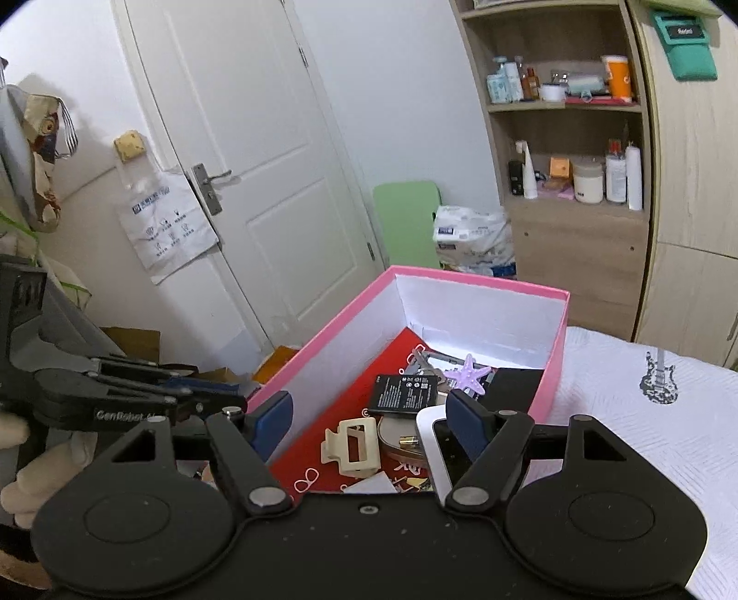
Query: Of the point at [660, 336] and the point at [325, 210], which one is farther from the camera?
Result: The point at [325, 210]
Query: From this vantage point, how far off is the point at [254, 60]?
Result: About 114.9 centimetres
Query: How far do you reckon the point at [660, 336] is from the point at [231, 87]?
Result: About 187.8 centimetres
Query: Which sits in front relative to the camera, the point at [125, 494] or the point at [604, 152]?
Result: The point at [125, 494]
